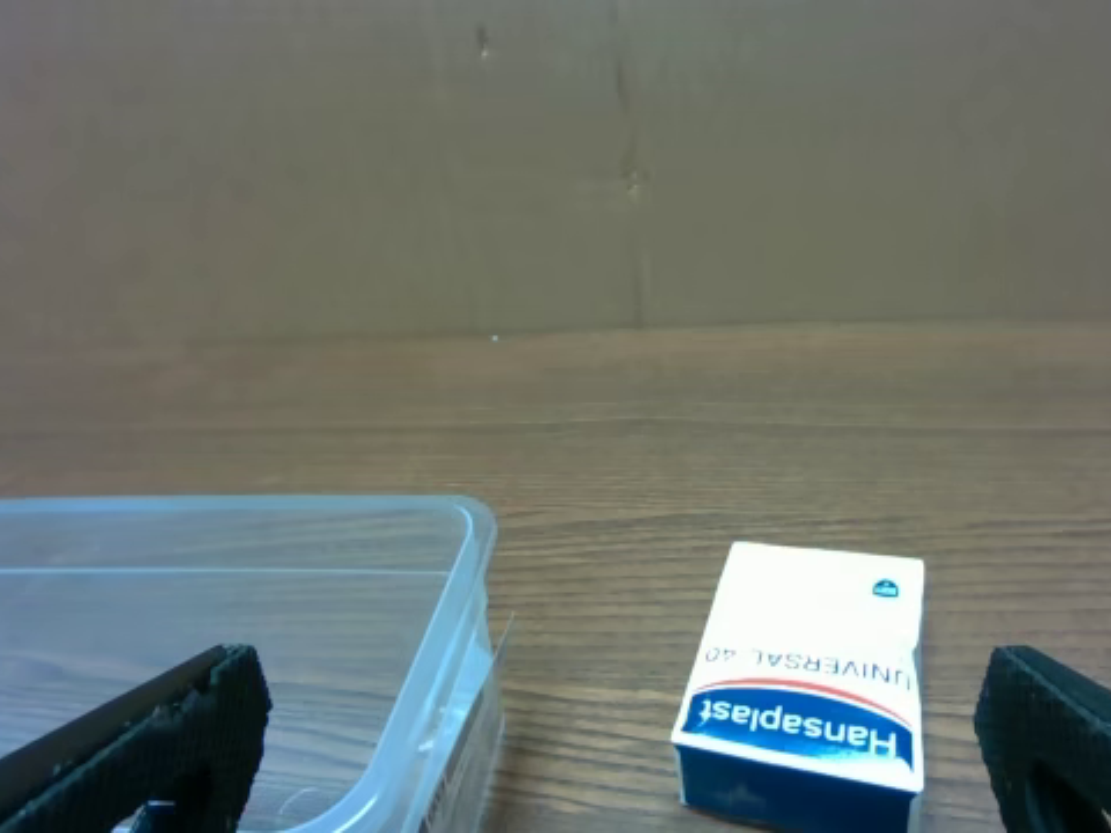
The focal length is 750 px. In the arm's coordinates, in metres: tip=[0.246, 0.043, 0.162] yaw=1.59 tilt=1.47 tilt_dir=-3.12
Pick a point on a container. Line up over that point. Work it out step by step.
Container: pixel (49, 598)
Spot straight below the gripper: below the picture
Error right in the picture ~ -0.257 m
Error up in the picture ~ 0.170 m
Picture right, in the arm's axes = (cos(yaw), sin(yaw)) = (cos(1.59), sin(1.59)) = (-0.019, 1.000)
Picture up, in the arm's axes = (-sin(yaw), cos(yaw)) = (-1.000, -0.019)
Move = error right * picture right + error up * picture up = -0.257 * (-0.019, 1.000) + 0.170 * (-1.000, -0.019) = (-0.165, -0.260) m
Goal = tip + move = (0.246, 0.043) + (-0.165, -0.260) = (0.081, -0.217) m
Distance to move = sqrt((-0.165)**2 + (-0.260)**2) = 0.308 m
Already lined up (within 0.02 m)? 0.308 >= 0.02, so no
